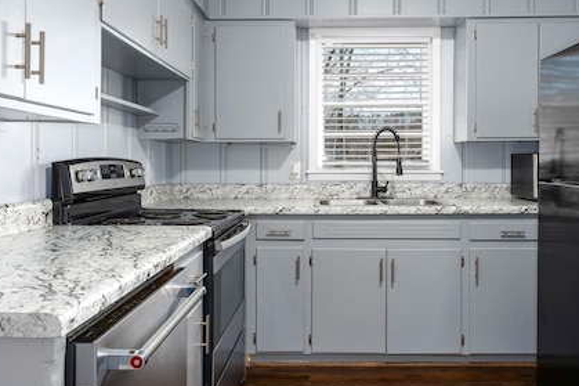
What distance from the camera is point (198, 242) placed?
1.72 meters

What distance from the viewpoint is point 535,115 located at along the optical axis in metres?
3.07

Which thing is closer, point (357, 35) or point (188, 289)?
point (188, 289)

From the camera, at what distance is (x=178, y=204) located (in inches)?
126

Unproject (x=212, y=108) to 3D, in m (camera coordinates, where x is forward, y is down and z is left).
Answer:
(3.23, -0.54, 0.49)

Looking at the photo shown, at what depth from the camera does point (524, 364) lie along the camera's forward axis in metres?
2.91

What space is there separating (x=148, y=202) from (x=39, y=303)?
2189 millimetres

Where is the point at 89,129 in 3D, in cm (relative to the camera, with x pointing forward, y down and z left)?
(230, -29, 89)

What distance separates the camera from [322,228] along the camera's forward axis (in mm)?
2888

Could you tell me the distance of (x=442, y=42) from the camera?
11.2ft

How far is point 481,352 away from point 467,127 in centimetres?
134

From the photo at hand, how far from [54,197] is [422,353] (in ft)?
6.88

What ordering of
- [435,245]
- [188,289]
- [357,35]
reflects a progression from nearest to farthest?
1. [188,289]
2. [435,245]
3. [357,35]

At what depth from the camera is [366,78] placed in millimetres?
3476

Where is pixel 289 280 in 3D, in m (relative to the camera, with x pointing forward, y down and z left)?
(2.92, 0.49, 0.00)

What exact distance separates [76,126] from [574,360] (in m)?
2.21

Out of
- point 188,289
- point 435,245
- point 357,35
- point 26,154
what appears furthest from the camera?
point 357,35

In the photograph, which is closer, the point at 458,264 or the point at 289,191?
the point at 458,264

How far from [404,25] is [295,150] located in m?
1.12

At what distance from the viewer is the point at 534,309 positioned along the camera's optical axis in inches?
112

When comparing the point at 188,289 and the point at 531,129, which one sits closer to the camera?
the point at 188,289

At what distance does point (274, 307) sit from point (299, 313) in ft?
0.48

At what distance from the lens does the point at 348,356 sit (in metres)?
2.95
